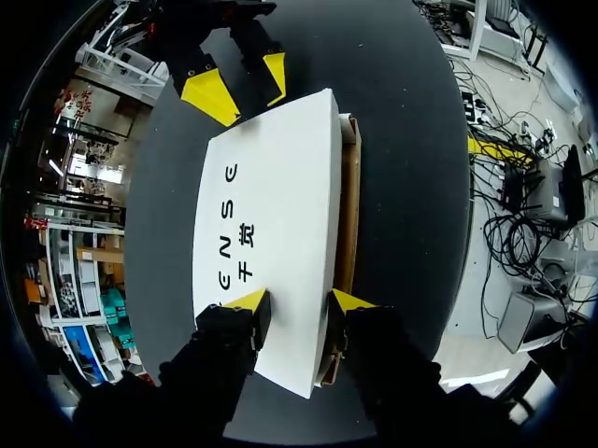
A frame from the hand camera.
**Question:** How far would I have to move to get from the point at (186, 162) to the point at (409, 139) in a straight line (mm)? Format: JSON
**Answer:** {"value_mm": 287}

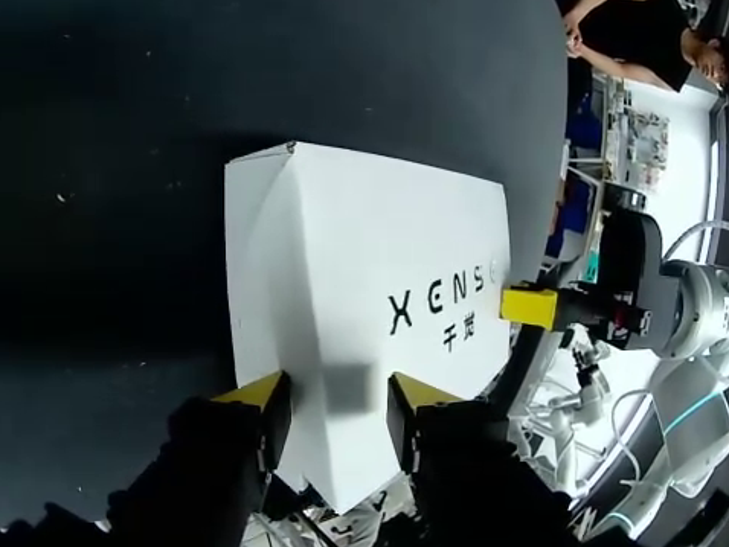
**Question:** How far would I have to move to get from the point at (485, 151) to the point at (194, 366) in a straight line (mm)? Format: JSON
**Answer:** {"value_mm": 285}

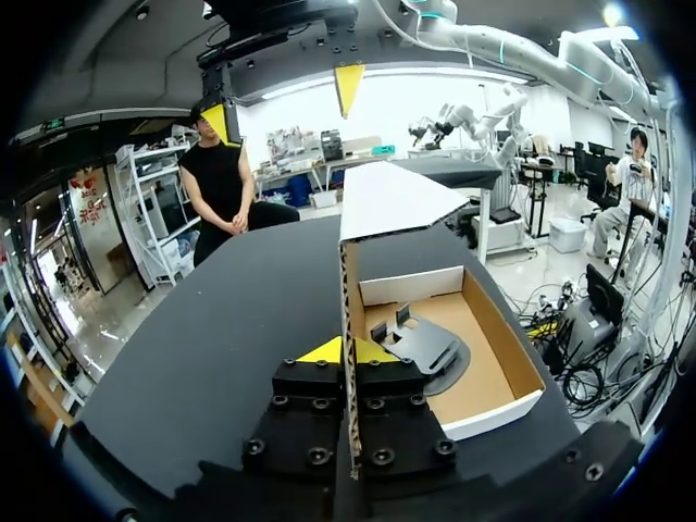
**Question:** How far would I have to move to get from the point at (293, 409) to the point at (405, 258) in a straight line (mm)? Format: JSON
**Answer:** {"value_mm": 352}

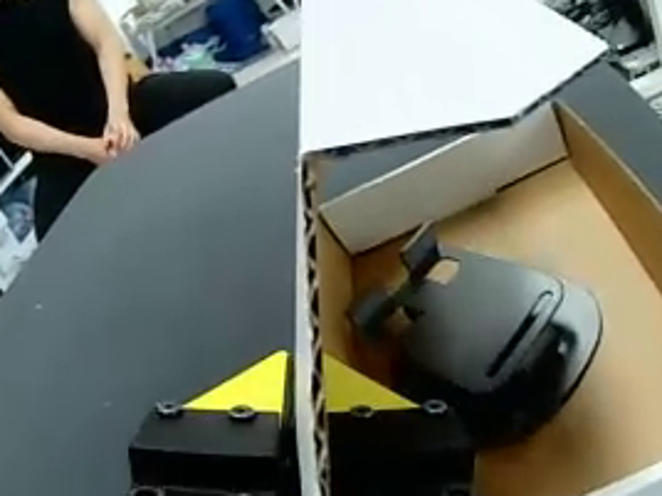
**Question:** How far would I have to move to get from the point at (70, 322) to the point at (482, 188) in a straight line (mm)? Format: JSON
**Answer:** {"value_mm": 352}

